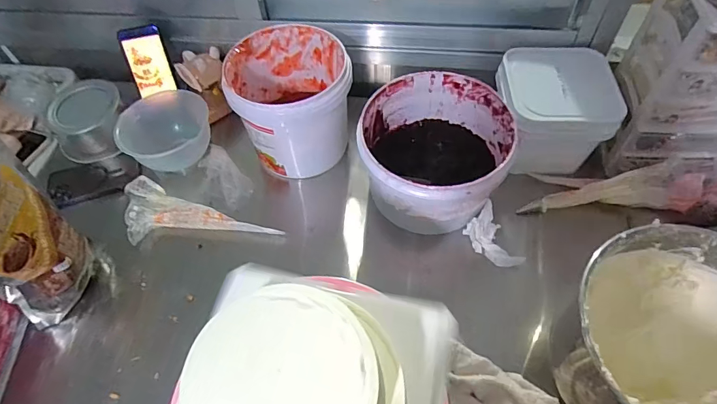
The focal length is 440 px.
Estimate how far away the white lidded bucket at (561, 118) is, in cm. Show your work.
Edges: (503, 101), (625, 101)
Real span ≈ 20.5 cm
Span in the image = 625 − 503 = 122 px
Depth = focal length × real span ÷ span in the image = 440 × 20.5 ÷ 122 = 73.9 cm
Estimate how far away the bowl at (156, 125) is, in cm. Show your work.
Edges: (114, 131), (211, 131)
Real span ≈ 17.7 cm
Span in the image = 211 − 114 = 97 px
Depth = focal length × real span ÷ span in the image = 440 × 17.7 ÷ 97 = 80.3 cm
